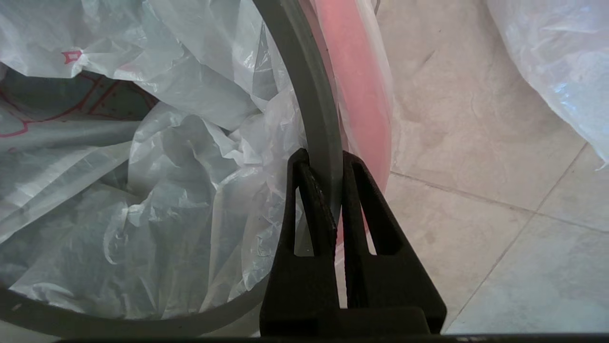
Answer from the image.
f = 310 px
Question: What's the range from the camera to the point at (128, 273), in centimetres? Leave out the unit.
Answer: 18.9

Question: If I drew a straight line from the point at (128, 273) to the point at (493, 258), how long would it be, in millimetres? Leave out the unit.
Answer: 491

